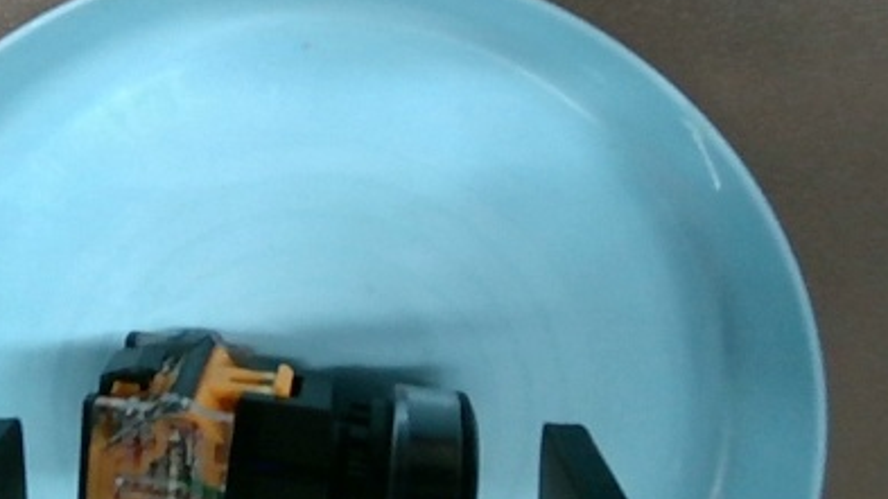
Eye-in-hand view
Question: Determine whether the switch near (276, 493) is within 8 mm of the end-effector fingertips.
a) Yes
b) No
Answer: b

